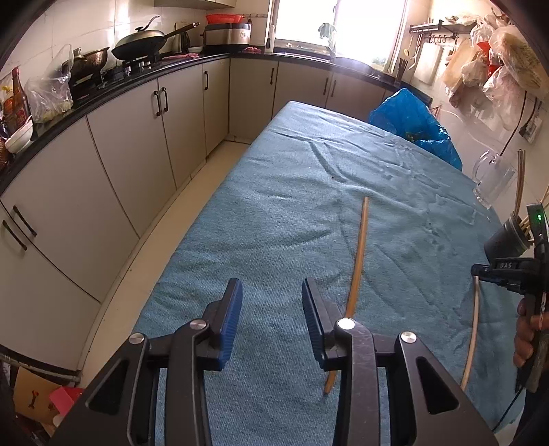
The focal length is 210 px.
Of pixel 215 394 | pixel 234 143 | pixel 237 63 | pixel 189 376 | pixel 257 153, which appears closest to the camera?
pixel 189 376

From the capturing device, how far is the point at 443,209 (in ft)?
0.99

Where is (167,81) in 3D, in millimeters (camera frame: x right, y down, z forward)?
(-485, -686, 706)

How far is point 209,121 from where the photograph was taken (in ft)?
4.13

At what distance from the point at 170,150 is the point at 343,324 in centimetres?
116.0

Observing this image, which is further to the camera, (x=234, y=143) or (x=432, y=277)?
(x=234, y=143)

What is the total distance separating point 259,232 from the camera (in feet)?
0.70

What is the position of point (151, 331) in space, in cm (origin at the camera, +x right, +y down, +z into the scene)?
(-9.8, 8.3, 13.6)

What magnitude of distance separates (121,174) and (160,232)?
0.43 metres

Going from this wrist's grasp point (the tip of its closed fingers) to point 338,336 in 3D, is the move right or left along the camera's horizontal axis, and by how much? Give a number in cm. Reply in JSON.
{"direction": "right", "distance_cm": 2.6}

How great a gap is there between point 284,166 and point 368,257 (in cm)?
16.9

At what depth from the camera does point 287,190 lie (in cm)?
26.1

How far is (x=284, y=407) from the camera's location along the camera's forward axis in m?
0.12

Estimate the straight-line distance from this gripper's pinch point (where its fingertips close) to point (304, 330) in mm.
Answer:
61

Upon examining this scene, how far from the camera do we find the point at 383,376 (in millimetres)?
133

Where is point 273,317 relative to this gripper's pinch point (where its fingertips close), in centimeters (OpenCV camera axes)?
(0.1, 3.7, 3.2)

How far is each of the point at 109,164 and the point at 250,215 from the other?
0.74m

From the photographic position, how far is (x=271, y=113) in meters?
1.41

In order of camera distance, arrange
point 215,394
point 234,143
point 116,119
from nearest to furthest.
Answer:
point 215,394 → point 116,119 → point 234,143

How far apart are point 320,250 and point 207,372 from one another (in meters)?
0.16

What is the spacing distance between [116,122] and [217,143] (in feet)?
3.37

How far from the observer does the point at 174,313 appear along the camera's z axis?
150 millimetres

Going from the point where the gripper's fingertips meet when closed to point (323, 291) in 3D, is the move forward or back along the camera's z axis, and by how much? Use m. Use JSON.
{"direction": "forward", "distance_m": 0.052}

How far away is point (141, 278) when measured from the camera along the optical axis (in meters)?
0.87

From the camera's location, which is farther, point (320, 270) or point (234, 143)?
point (234, 143)

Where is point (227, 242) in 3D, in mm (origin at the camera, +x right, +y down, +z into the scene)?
(-44, 12, 201)

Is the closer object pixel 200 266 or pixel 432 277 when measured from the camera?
pixel 200 266
